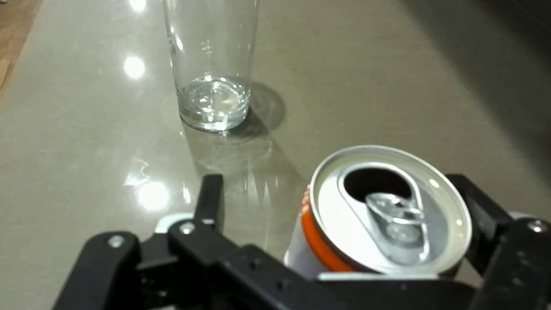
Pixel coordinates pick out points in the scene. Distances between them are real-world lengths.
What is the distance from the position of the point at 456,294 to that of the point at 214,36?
9.01 inches

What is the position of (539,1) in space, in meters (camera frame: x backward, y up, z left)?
(-0.538, 0.202, -0.345)

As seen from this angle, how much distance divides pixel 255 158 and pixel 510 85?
11.48 inches

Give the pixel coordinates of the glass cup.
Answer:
(214,47)

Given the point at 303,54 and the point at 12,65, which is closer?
the point at 303,54

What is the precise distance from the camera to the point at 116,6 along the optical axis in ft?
1.529

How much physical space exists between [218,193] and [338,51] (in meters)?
0.345

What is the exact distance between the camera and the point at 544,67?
0.459 meters

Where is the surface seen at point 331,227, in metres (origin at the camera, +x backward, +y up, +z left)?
(-0.141, -0.025, -0.020)

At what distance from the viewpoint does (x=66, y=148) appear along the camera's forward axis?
1.026 feet

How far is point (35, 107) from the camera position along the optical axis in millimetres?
340

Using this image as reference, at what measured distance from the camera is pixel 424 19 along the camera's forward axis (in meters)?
0.512

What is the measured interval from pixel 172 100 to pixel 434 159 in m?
0.236

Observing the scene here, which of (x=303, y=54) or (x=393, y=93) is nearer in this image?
(x=393, y=93)

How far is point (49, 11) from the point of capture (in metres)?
0.447

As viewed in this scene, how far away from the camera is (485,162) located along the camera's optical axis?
34.6 centimetres

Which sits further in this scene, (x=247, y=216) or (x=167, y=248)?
(x=247, y=216)

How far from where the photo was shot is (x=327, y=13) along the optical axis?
50.2cm
